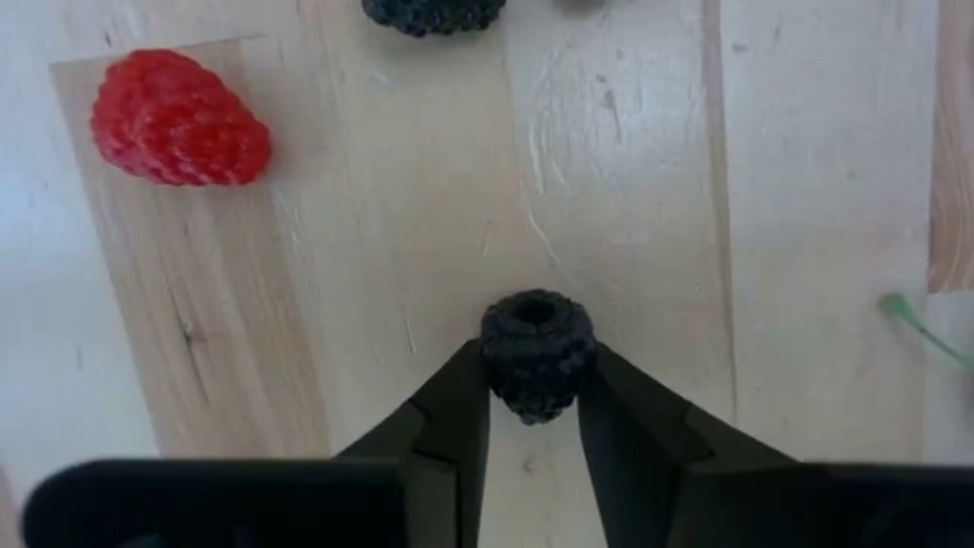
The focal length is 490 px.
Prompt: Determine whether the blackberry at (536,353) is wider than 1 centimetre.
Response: Yes.

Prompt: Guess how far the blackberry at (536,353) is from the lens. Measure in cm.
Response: Close to 8.5 centimetres.

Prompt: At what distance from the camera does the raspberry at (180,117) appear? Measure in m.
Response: Somewhere near 0.080 metres.

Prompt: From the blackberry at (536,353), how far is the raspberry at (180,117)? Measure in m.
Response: roughly 0.071 metres

